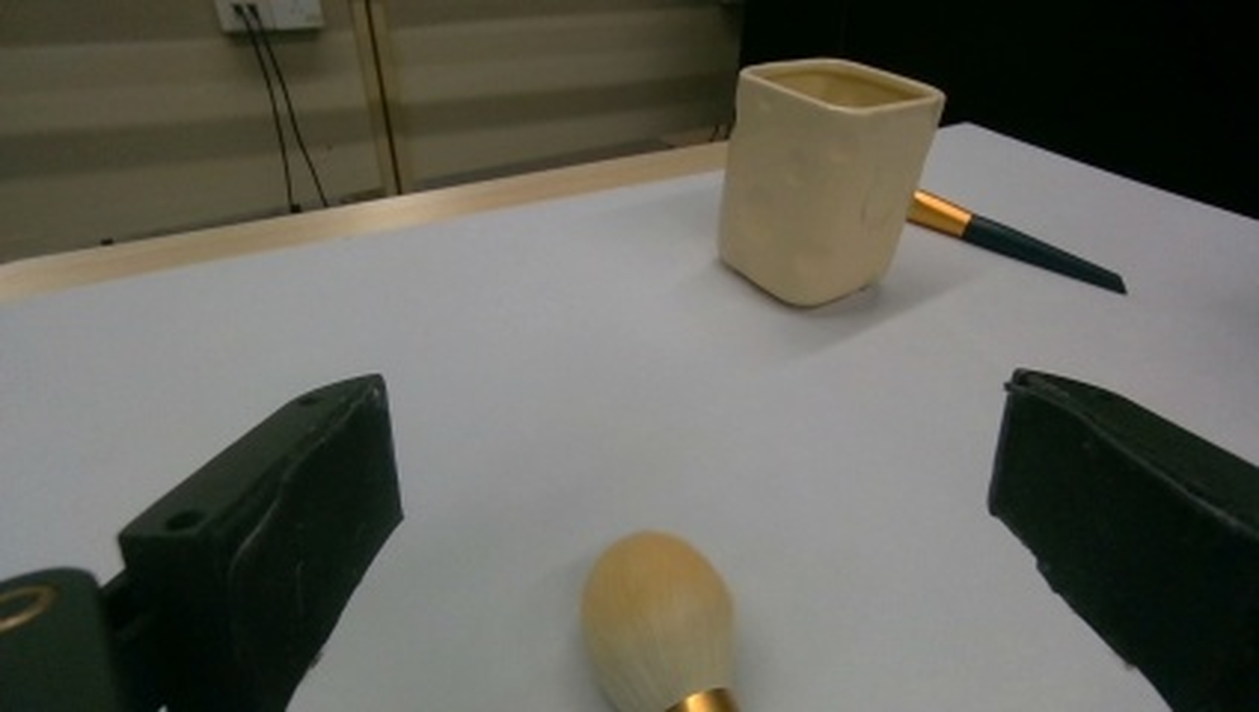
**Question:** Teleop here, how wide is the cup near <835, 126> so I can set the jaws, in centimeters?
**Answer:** 9.6 centimeters.

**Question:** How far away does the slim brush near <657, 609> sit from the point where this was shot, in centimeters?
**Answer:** 16.4 centimeters.

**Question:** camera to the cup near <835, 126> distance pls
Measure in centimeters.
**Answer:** 28.6 centimeters.

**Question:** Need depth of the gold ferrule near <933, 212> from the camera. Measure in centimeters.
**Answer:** 43.6 centimeters.

